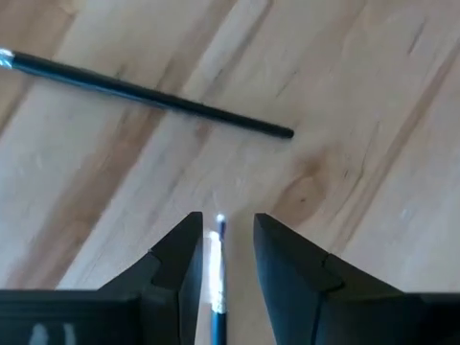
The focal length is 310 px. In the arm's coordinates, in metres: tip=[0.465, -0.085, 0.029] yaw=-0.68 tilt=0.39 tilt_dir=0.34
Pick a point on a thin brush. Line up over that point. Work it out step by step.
Thin brush: pixel (217, 262)
Going straight down, the gripper lands at: (223, 223)
Gap right in the image ≈ -0.002 m
Gap up in the image ≈ -0.015 m
Image right, in the arm's axes = (cos(yaw), sin(yaw)) = (cos(-0.68), sin(-0.68)) = (0.778, -0.629)
Image up, in the arm's axes = (-sin(yaw), cos(yaw)) = (0.629, 0.778)
Move = gap right × image right + gap up × image up = -0.002 × (0.778, -0.629) + (-0.015) × (0.629, 0.778) = (-0.011, -0.010) m
Goal = tip + move = (0.465, -0.085) + (-0.011, -0.010) = (0.454, -0.095) m
Distance to move = √((-0.011)² + (-0.010)²) = 0.015 m
Lined up to begin with (within 0.02 m)? 0.015 < 0.02, so yes
